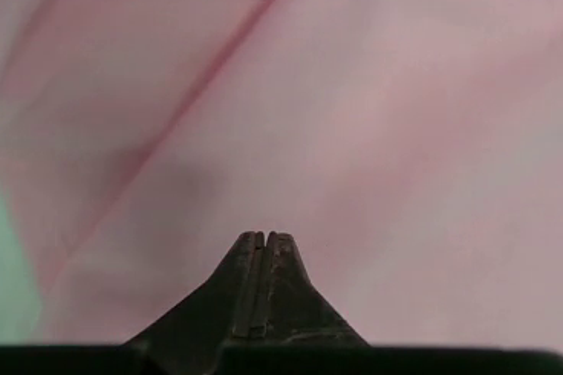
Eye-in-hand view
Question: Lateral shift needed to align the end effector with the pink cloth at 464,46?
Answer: 6.7 cm right.

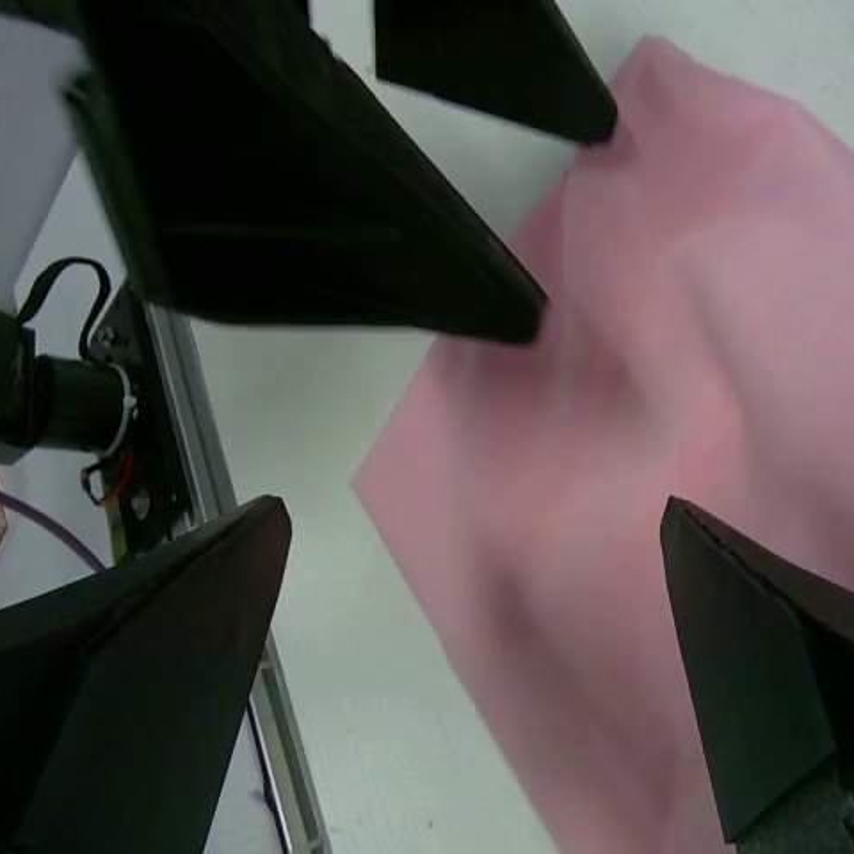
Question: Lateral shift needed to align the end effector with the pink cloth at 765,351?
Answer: 9.0 cm right.

